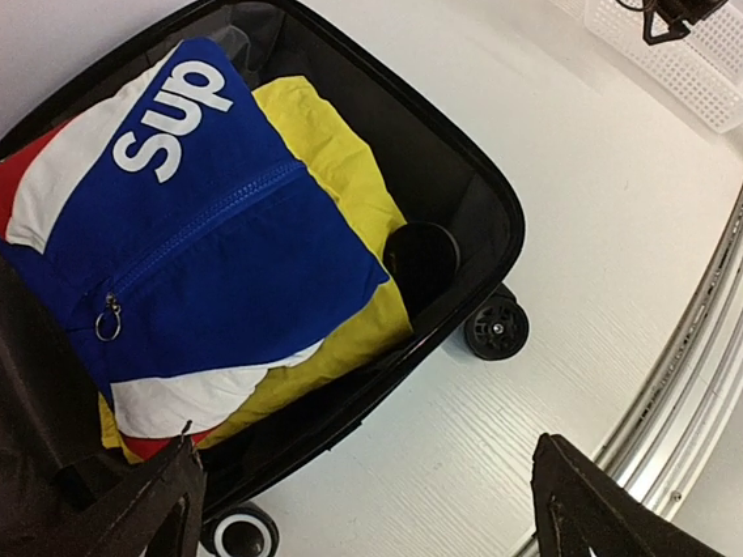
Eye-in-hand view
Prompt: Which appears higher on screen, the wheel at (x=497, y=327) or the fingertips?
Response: The wheel at (x=497, y=327) is higher in the camera image.

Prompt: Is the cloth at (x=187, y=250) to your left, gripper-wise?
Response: Yes.

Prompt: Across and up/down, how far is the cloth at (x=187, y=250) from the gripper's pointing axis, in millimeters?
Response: Shift 110 mm left and 28 mm down.

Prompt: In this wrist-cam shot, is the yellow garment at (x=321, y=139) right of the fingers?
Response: No.

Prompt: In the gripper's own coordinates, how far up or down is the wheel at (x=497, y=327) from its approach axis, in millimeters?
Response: It's 141 mm down.

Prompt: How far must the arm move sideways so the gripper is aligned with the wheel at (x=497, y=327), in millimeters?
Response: Best guess: 109 mm right.

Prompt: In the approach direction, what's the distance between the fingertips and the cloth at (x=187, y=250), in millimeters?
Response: 162 mm or so.

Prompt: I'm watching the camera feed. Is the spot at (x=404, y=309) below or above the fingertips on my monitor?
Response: The spot at (x=404, y=309) appears above the fingertips in the camera image.

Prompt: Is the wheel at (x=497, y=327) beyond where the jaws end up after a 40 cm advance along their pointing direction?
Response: No.

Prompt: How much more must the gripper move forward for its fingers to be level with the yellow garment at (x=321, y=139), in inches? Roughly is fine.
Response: Still 13 in.

